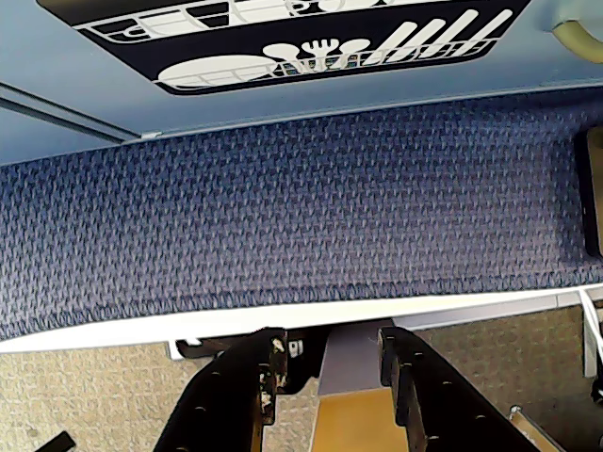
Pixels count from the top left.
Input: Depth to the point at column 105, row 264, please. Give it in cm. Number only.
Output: 38.9
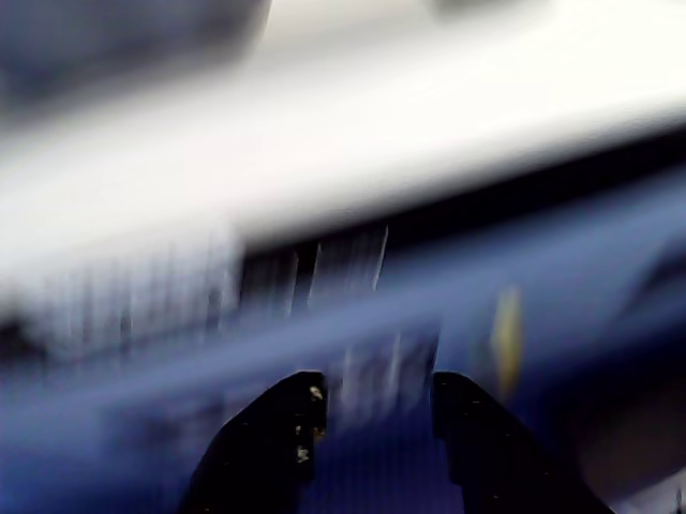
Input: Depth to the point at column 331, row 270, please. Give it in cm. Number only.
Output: 27.4
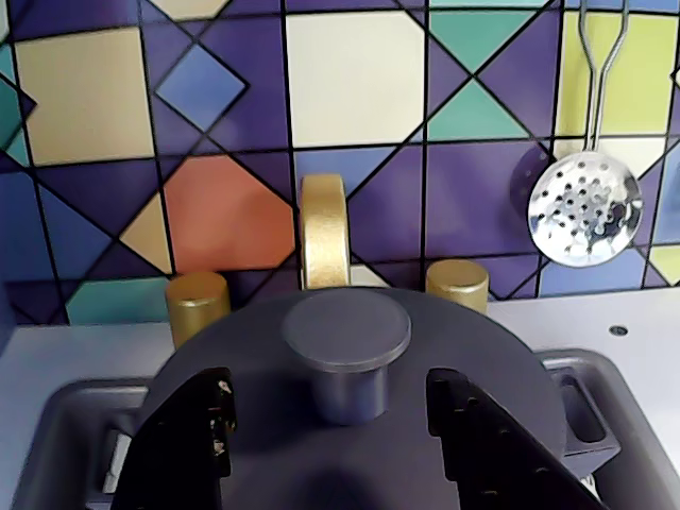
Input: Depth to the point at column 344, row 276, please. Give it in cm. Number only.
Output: 24.1
